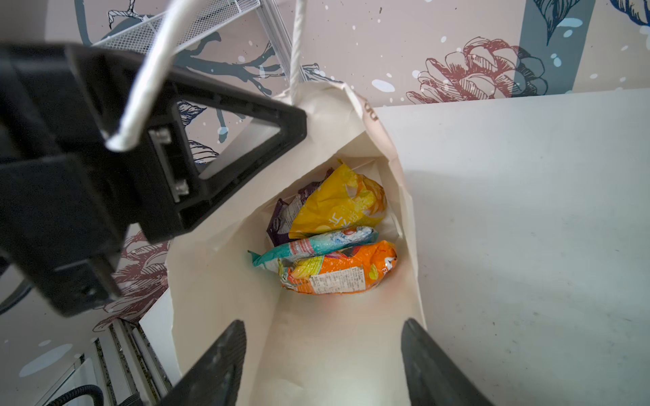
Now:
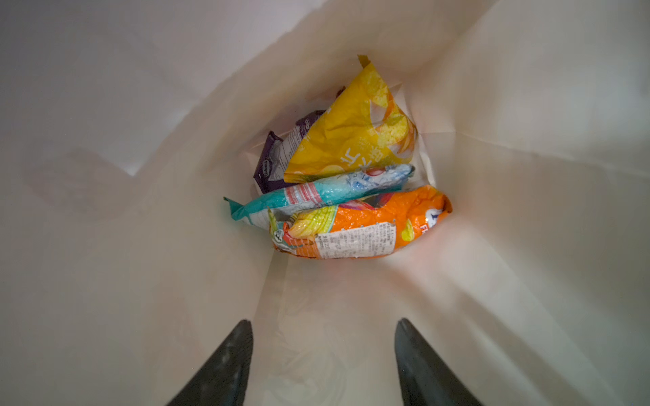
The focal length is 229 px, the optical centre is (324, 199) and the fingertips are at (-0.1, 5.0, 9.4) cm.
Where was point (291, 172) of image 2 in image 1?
[294, 231]
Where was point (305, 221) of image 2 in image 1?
[302, 267]
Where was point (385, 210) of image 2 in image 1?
[355, 258]
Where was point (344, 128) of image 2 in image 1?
[330, 200]
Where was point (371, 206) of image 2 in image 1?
[346, 255]
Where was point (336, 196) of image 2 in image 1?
[323, 249]
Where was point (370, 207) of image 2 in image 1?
[345, 256]
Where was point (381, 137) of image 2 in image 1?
[356, 205]
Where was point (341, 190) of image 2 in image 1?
[327, 245]
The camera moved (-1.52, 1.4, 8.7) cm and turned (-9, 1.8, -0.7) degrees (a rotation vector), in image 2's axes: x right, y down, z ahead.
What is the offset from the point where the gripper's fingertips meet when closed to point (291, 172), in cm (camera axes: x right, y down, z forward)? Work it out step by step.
Match in image 1: (294, 231)
Lens distortion: small, but non-square pixels can throw off triangulation
Estimated depth: about 22.3 cm
Right of the camera = (x - centre x) * depth / focal length = (291 - 324) * 22.3 / 229 = -3.2 cm
Down from the camera = (y - centre y) * depth / focal length = (172 - 199) * 22.3 / 229 = -2.6 cm
Offset = (right, down, depth) - fingertips = (-3.2, -2.6, 22.3) - (-0.1, 5.0, 9.4) = (-3.1, -7.6, 12.9) cm
Between the fingers? no
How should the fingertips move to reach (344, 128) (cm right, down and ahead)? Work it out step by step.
Match in image 1: (330, 200)
Lens distortion: small, but non-square pixels can throw off triangulation
Estimated depth: about 20.1 cm
Right of the camera: about 1.8 cm
Down from the camera: about -5.8 cm
Offset = (right, down, depth) - fingertips = (1.8, -5.8, 20.1) - (-0.1, 5.0, 9.4) = (1.9, -10.8, 10.7) cm
Between the fingers? no
